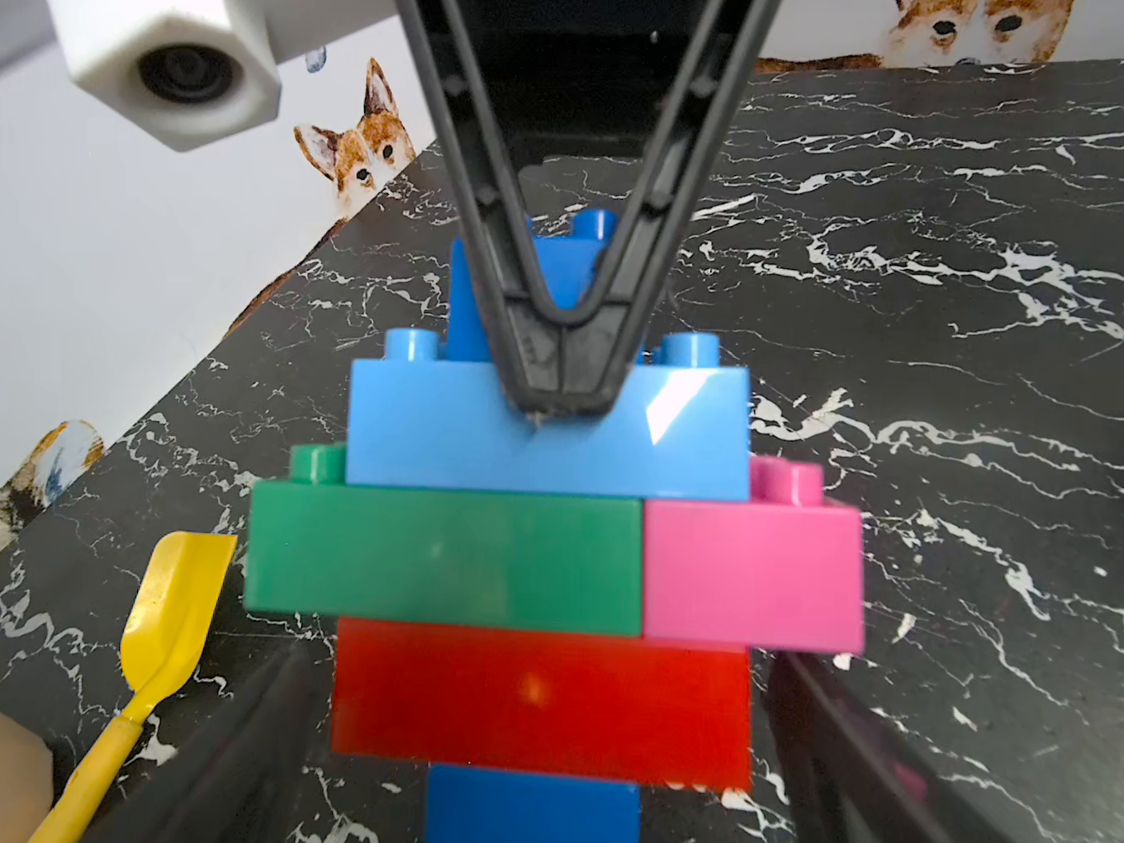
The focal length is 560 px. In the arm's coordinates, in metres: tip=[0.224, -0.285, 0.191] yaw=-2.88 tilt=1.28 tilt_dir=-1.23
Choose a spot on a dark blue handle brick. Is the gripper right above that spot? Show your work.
Dark blue handle brick: pixel (534, 815)
Spot straight below the gripper: (546, 675)
Gap right in the picture ≈ -0.004 m
Gap up in the picture ≈ -0.018 m
Picture right, in the arm's axes = (cos(yaw), sin(yaw)) = (cos(-2.88), sin(-2.88)) = (-0.966, -0.259)
Picture up, in the arm's axes = (-sin(yaw), cos(yaw)) = (0.259, -0.966)
Move = gap right × picture right + gap up × picture up = -0.004 × (-0.966, -0.259) + (-0.018) × (0.259, -0.966) = (-0.001, 0.018) m
Target = tip + move = (0.224, -0.285) + (-0.001, 0.018) = (0.223, -0.267) m
Distance to move = √((-0.001)² + 0.018²) = 0.018 m
Lined up (within 0.02 m)? 0.018 < 0.02, so yes
